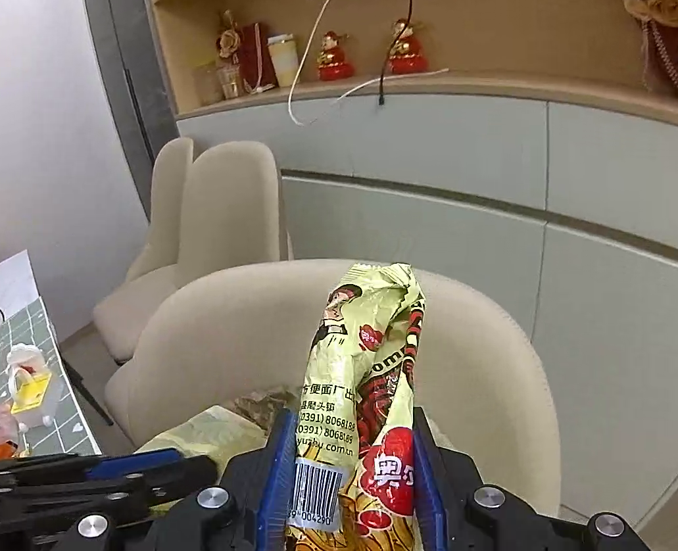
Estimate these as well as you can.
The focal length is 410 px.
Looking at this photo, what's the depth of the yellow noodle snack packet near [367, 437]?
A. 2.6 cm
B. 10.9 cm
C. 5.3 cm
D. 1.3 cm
B.
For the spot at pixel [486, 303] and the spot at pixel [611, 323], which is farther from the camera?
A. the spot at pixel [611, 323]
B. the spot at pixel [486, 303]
A.
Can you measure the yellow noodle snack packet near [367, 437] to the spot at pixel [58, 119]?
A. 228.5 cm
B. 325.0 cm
A.
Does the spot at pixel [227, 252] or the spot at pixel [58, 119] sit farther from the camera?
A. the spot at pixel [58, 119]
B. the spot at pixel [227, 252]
A.
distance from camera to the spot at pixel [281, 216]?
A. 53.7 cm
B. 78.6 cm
B.
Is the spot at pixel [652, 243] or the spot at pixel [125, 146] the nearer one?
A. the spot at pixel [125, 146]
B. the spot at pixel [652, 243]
B.
